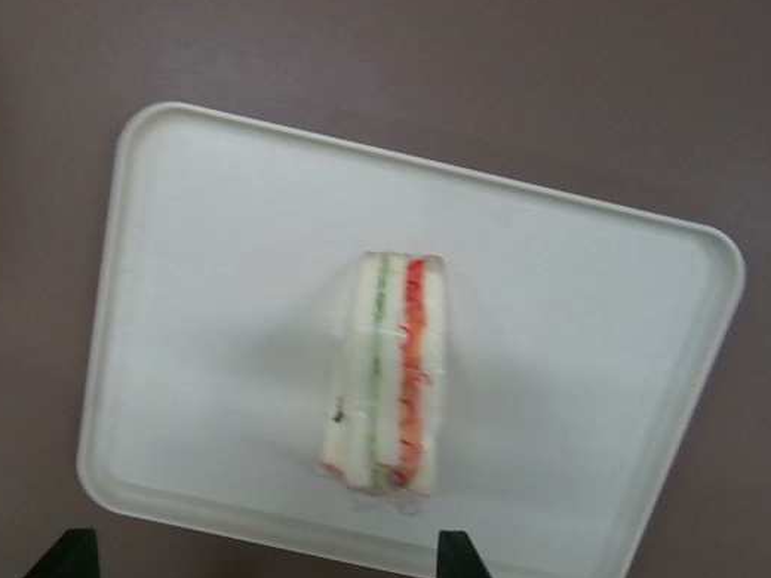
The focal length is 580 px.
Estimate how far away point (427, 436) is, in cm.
31.0
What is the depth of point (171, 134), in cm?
33.9
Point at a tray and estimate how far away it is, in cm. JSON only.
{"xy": [209, 288], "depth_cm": 36.1}
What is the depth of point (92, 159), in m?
0.35
